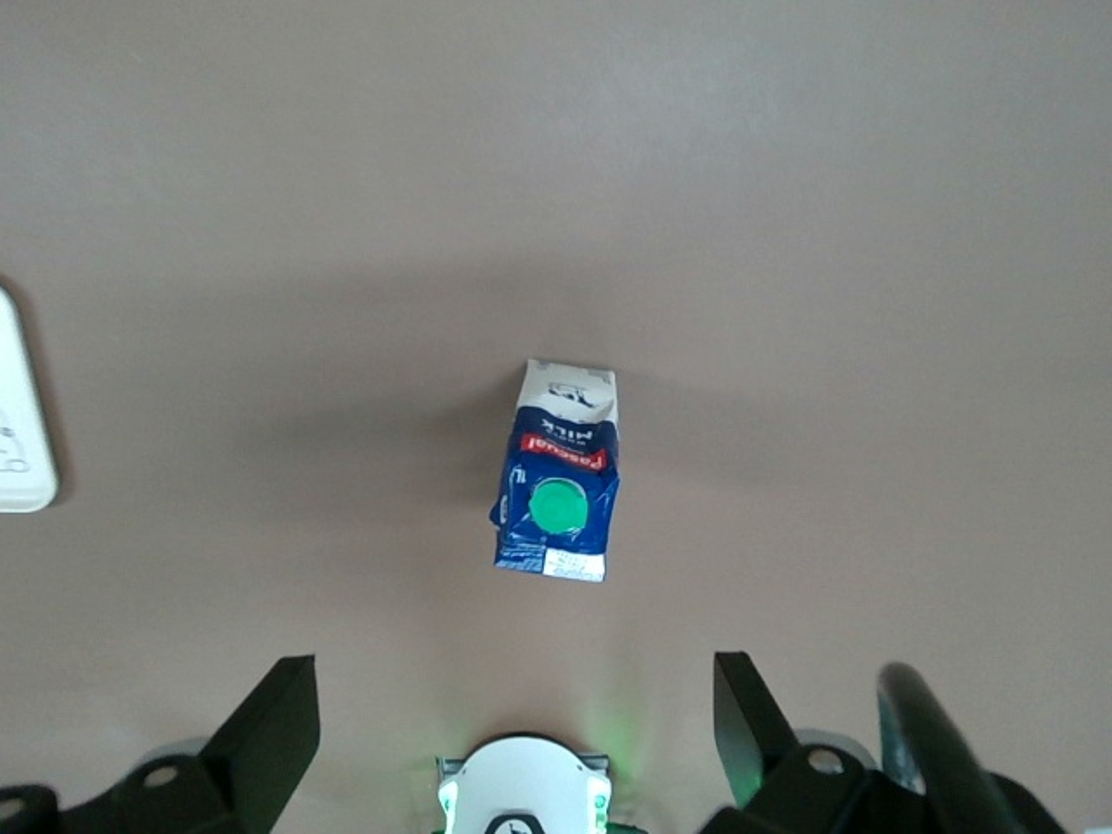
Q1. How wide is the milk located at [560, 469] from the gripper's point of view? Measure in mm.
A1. 71

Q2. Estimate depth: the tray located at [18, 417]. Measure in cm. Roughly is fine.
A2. 59

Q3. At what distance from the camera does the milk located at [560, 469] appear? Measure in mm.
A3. 409

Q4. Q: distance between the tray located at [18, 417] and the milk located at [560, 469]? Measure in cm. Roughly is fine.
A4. 51

